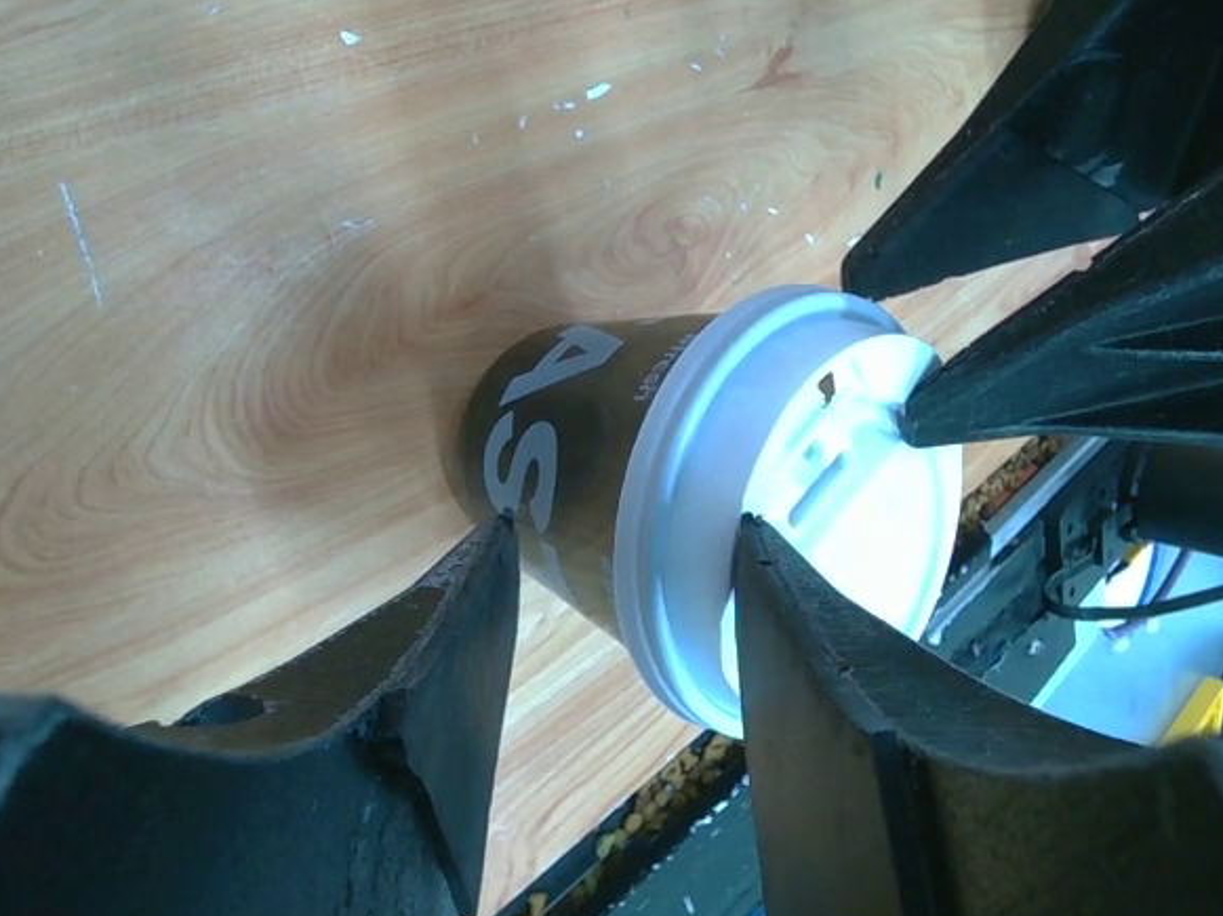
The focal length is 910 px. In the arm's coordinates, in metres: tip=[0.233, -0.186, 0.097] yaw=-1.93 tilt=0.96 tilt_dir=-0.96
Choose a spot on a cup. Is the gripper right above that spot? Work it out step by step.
Cup: at (651, 428)
Spot straight below the gripper: (611, 530)
Error right in the image: about 0.008 m
Error up in the image: about 0.016 m
Image right, in the arm's axes = (cos(yaw), sin(yaw)) = (cos(-1.93), sin(-1.93)) = (-0.352, -0.936)
Image up, in the arm's axes = (-sin(yaw), cos(yaw)) = (0.936, -0.352)
Move = error right * image right + error up * image up = 0.008 * (-0.352, -0.936) + 0.016 * (0.936, -0.352) = (0.012, -0.013) m
Goal = tip + move = (0.233, -0.186) + (0.012, -0.013) = (0.245, -0.199) m
Length of the move = sqrt(0.012^2 + (-0.013)^2) = 0.018 m
Lined up (within 0.02 m)? 0.018 < 0.02, so yes
